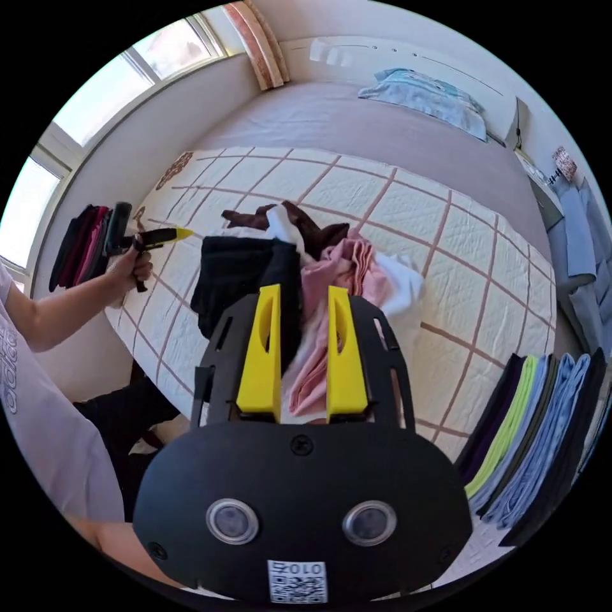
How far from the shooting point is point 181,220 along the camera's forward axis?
483 millimetres

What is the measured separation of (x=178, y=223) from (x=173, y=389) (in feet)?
1.751

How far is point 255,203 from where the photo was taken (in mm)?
426

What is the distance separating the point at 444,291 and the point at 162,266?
0.771 m

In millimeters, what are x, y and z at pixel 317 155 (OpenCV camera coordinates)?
(34, -486, 430)

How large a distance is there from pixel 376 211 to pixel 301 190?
20.1 centimetres

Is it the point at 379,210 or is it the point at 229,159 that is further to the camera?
the point at 229,159

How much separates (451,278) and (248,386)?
425mm

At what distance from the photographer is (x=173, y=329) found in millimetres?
397

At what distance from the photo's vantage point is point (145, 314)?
432 mm

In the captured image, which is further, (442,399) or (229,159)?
(229,159)

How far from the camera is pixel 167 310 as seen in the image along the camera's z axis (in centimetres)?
41.5

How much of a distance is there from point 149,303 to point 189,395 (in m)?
0.324

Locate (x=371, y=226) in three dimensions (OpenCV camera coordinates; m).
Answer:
(0.146, -0.191, 0.356)

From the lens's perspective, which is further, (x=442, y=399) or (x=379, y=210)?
(x=379, y=210)

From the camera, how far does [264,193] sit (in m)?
0.429

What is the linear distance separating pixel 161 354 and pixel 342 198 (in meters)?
0.630

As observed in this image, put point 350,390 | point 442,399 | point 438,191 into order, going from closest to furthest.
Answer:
1. point 350,390
2. point 442,399
3. point 438,191

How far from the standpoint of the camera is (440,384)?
27.6 centimetres

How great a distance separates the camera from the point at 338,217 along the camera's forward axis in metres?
0.374

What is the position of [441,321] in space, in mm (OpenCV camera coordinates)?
(269, 17, 297)

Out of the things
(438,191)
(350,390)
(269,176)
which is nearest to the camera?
(350,390)

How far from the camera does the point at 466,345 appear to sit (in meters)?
0.277
